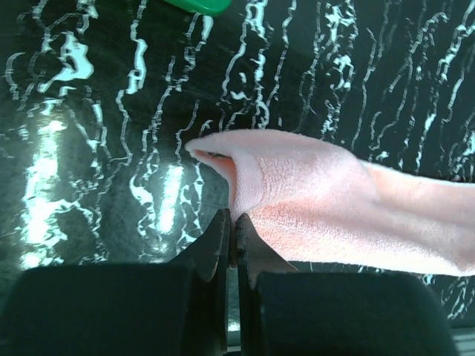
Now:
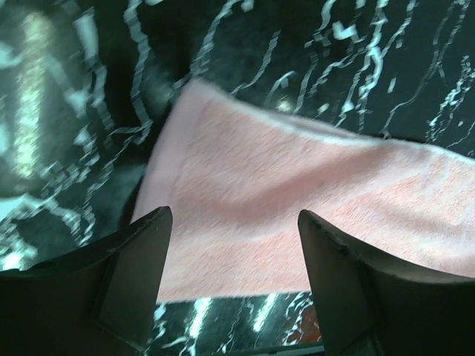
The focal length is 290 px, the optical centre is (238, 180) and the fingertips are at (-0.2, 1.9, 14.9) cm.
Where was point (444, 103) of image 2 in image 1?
[323, 129]
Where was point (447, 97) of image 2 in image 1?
[324, 125]
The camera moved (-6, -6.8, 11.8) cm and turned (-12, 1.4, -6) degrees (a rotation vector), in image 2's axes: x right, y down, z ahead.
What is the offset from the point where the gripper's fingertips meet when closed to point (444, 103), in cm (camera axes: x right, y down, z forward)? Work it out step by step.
In image 1: (323, 129)
Lens distortion: small
Corrected for the turn = (323, 129) rotated by (12, -1.4, 6) degrees = (328, 73)
Shift in x = 328 - 444 = -116 px
Pixels from centre = 328 - 238 = 90 px
Depth = (focal length * move right - pixels from centre * move ahead) / shift = (290 * (-6) - 90 * 11.8) / (-116) = (-1740 - 1062) / (-116) = -2802 / (-116) = 24.2 cm
Right of the camera ~ 17.4 cm
Down from the camera ~ -6.5 cm
From the fingertips = (right, down, depth) - fingertips = (17.4, -6.5, 24.2) - (-0.2, 1.9, 14.9) = (17.6, -8.4, 9.3) cm
Is that point where the fingertips would close? no
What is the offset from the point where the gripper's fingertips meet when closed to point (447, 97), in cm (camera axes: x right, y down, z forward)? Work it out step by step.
In image 1: (324, 125)
Lens distortion: small
Corrected for the turn = (324, 125) rotated by (12, -1.4, 6) degrees = (330, 69)
Shift in x = 330 - 447 = -117 px
Pixels from centre = 330 - 238 = 92 px
Depth = (focal length * move right - pixels from centre * move ahead) / shift = (290 * (-6) - 92 * 11.8) / (-117) = (-1740 - 1085.6) / (-117) = -2825.6 / (-117) = 24.2 cm
Right of the camera ~ 17.7 cm
Down from the camera ~ -7.1 cm
From the fingertips = (right, down, depth) - fingertips = (17.7, -7.1, 24.2) - (-0.2, 1.9, 14.9) = (17.9, -9.0, 9.3) cm
Is that point where the fingertips would close? no
